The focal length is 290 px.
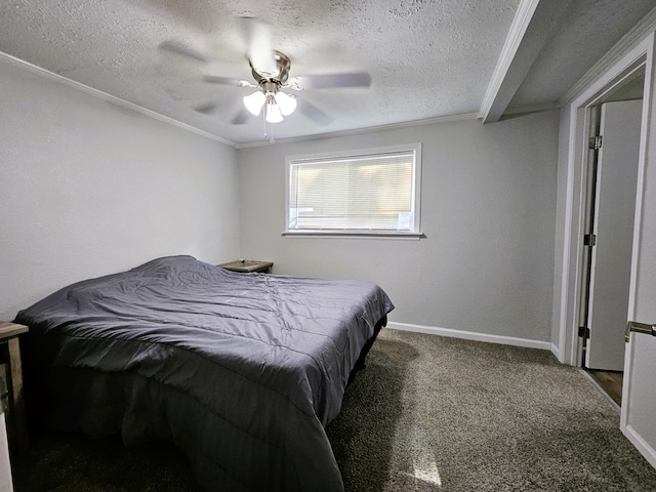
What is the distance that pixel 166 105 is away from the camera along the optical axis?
8.79 ft

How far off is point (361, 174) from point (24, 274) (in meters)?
3.11

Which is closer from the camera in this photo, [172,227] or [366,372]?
[366,372]

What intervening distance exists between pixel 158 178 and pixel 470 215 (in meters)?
3.27

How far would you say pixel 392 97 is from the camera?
8.30 feet

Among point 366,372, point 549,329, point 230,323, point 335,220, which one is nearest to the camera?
point 230,323

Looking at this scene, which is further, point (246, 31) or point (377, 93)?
point (377, 93)

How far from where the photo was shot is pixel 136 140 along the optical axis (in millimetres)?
2734

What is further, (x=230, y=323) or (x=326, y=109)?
(x=326, y=109)

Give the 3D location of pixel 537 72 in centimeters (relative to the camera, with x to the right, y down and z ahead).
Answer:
(153, -127, 209)

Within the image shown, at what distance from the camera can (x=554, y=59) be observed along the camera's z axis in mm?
1923

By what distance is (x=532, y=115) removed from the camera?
8.82 feet

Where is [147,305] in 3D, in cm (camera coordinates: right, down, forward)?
(-126, 42, 199)

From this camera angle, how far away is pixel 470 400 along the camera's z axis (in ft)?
6.57

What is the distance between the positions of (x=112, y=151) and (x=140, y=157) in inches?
10.6

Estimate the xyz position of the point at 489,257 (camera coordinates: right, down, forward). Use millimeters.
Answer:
(1662, 121, 2938)

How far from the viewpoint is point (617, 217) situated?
2232mm

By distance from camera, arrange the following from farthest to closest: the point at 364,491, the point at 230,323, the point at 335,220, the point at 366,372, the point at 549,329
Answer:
the point at 335,220 > the point at 549,329 > the point at 366,372 > the point at 230,323 > the point at 364,491

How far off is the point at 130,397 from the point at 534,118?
3.74m

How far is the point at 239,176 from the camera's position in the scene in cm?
408

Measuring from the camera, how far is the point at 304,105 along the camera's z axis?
2.67 m

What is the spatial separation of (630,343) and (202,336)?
94.8 inches

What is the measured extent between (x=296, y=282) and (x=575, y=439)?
215 centimetres
